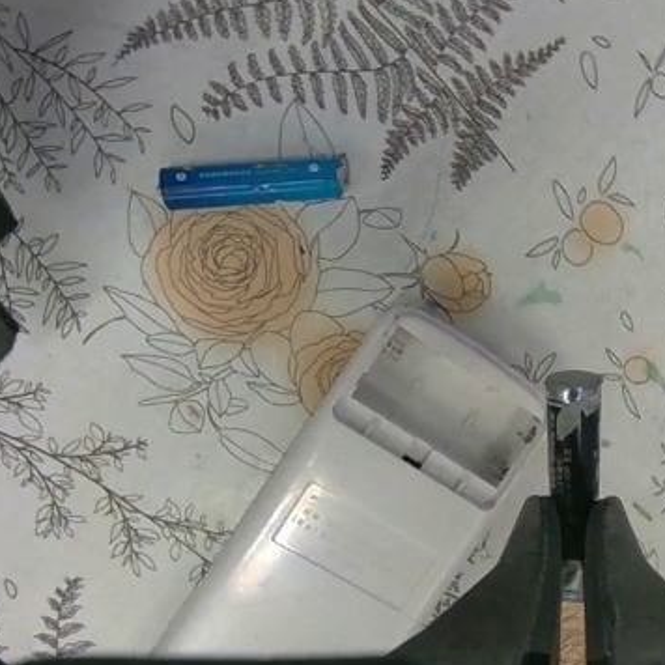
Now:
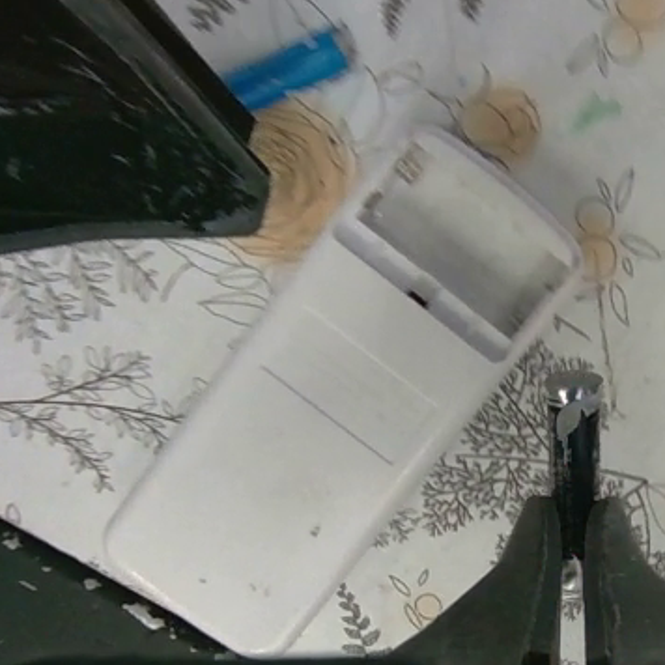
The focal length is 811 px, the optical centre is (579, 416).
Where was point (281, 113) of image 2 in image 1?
[263, 212]
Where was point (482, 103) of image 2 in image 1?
[445, 259]
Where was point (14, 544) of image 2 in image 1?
out of view
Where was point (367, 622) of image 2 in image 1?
out of view
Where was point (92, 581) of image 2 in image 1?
out of view
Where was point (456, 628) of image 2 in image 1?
on the gripper
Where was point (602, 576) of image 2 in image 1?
on the gripper
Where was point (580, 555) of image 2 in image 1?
on the gripper
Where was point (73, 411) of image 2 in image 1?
out of view
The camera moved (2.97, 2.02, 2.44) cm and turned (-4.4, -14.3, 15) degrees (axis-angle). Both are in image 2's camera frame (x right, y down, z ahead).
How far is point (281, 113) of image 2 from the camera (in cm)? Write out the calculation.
In image 1: (263, 212)
Lens distortion: small
With the camera's turn undone = (263, 212) rotated by (4.4, 14.3, -15) degrees = (427, 221)
Shift in x = 427 - 281 = 146 px
Pixels from centre = 427 - 579 = -152 px
Depth = (focal length · move right - pixels from centre · move ahead) / shift = (811 · 2.97 - (-152) · 2.44) / 146 = (2408.67 - (-370.88)) / 146 = 2779.55 / 146 = 19.0 cm
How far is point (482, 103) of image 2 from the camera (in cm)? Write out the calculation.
In image 1: (445, 259)
Lens distortion: small
With the camera's turn undone = (445, 259) rotated by (4.4, 14.3, -15) degrees = (602, 211)
Shift in x = 602 - 482 = 120 px
Pixels from centre = 602 - 579 = 23 px
Depth = (focal length · move right - pixels from centre · move ahead) / shift = (811 · 2.97 - 23 · 2.44) / 120 = (2408.67 - 56.12) / 120 = 2352.55 / 120 = 19.6 cm
